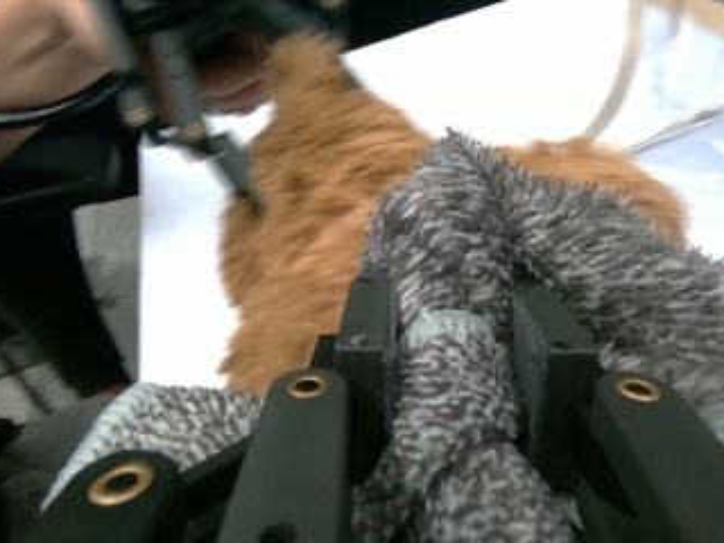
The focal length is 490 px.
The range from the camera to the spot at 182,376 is 279mm.
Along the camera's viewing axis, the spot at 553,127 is 362mm out.
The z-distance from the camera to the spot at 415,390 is 79mm.
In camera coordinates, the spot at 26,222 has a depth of 389mm.
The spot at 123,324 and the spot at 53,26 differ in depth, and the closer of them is the spot at 53,26.
